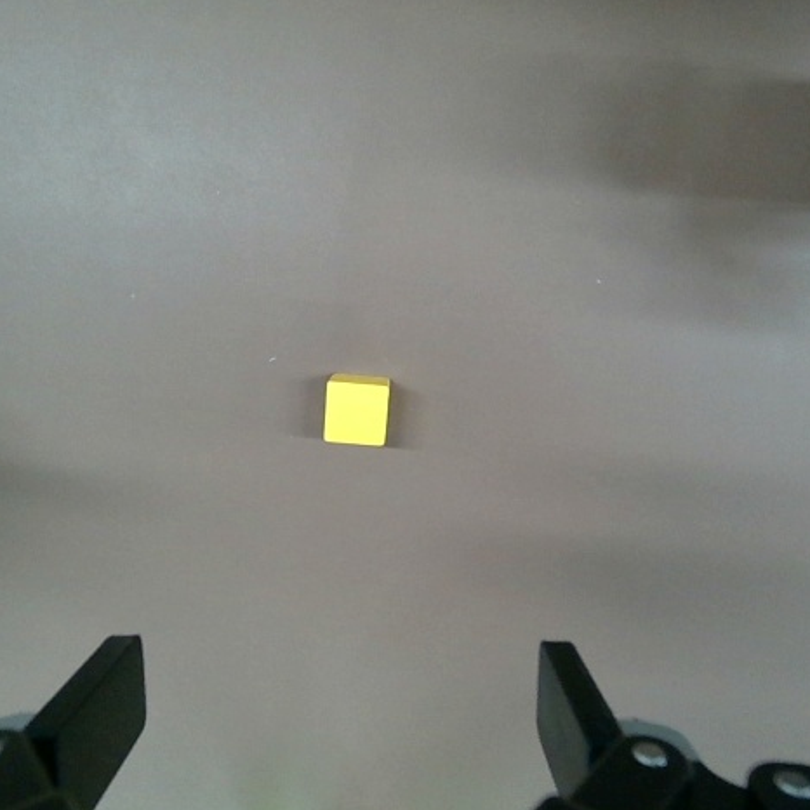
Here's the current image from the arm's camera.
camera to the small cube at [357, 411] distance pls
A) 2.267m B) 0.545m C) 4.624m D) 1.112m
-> B
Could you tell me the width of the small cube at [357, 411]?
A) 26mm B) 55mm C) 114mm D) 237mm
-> B
